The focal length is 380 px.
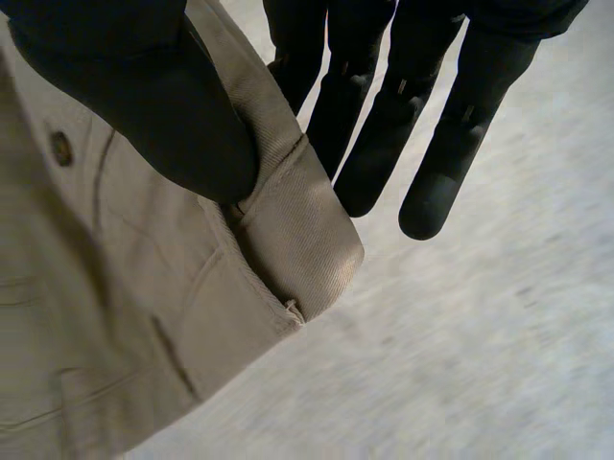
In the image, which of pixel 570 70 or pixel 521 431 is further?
pixel 570 70

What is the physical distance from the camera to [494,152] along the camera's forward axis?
1.647ft

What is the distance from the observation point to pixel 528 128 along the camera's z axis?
0.512 m

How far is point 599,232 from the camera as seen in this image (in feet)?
1.580

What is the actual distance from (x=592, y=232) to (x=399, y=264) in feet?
0.844

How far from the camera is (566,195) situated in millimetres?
491

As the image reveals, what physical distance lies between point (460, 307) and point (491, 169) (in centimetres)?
18.8

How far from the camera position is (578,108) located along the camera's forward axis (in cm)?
52.0

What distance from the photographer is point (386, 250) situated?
468mm

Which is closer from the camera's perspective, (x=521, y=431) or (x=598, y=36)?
(x=521, y=431)

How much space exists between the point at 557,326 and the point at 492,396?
0.389 feet

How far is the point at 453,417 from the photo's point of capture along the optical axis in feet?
1.406

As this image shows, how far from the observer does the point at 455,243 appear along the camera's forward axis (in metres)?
0.472

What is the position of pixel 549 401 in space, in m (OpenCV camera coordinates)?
(0.286, 0.203, 0.435)

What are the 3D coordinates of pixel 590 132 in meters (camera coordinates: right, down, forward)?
(0.393, -0.129, 0.513)

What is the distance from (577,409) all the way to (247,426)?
1.248 ft

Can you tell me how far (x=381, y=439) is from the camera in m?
0.422

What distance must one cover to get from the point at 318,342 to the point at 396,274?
4.93 inches

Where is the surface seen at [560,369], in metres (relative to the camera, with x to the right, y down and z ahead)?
(0.304, 0.169, 0.443)

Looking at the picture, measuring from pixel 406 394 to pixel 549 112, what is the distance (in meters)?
0.424

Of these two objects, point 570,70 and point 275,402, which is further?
point 570,70
